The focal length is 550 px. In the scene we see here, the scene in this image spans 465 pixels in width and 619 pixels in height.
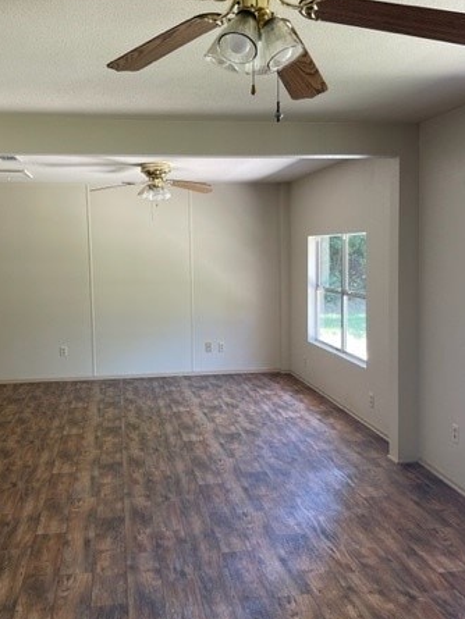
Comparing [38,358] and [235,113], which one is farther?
[38,358]

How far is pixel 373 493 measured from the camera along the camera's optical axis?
362 cm

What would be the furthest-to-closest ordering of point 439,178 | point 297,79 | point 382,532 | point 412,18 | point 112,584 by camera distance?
1. point 439,178
2. point 382,532
3. point 112,584
4. point 297,79
5. point 412,18

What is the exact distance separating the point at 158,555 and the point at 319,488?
1.27m

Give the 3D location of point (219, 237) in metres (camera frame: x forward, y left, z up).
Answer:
(7.11, 0.17, 0.94)

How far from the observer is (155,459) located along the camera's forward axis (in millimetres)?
4259

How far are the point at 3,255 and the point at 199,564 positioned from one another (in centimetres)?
505

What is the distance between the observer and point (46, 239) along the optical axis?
671 cm

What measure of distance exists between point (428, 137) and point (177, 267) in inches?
152

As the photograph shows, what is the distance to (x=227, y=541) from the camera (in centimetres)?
301

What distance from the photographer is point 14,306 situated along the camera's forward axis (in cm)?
671

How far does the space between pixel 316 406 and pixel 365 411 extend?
2.34 ft

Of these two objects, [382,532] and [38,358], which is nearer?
[382,532]

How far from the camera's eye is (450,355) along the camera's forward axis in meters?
3.70

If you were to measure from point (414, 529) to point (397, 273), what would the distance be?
1754mm

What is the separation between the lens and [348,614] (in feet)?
7.91

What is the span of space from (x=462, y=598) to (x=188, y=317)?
5.01 metres

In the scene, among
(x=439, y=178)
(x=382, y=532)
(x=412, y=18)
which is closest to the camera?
(x=412, y=18)

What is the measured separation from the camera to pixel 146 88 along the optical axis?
9.45 ft

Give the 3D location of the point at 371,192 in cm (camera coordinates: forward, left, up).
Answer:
(485, -121, 102)

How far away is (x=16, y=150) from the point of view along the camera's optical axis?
350 cm

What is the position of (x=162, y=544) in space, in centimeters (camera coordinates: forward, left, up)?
(299, 38, -127)

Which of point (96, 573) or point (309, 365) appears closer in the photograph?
point (96, 573)
